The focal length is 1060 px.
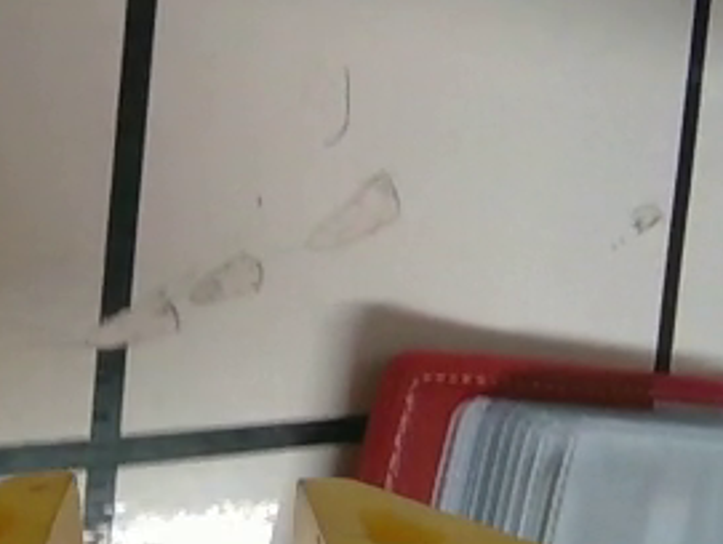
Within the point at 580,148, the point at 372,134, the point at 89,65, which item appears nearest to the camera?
the point at 89,65

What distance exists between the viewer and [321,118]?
13.7 cm

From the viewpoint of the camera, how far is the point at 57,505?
0.270 ft

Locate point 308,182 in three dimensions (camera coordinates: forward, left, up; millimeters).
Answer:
(138, 7, 12)

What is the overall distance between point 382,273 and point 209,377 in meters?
0.029

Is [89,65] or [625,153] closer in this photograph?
[89,65]

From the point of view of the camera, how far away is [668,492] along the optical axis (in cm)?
17.1

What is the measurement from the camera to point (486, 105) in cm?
15.4

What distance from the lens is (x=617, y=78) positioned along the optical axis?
0.554ft

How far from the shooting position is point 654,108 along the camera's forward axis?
0.175 m

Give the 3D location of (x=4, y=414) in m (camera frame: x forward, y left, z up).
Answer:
(0.118, 0.041, -0.017)

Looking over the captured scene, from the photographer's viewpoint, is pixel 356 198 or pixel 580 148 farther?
pixel 580 148

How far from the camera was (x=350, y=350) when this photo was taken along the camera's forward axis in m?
0.147

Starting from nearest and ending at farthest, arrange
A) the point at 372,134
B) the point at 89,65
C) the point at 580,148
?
the point at 89,65
the point at 372,134
the point at 580,148

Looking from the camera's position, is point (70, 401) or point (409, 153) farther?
point (409, 153)

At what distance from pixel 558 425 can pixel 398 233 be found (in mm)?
35

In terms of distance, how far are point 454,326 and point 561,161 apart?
0.030m

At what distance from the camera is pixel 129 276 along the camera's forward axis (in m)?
0.124

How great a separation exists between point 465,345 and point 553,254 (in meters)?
0.021

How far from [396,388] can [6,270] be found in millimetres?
55

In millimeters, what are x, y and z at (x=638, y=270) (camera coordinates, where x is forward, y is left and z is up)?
(179, -43, 1)

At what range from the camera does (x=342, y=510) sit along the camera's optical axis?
8.5 cm

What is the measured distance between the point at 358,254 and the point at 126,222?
3.5 cm
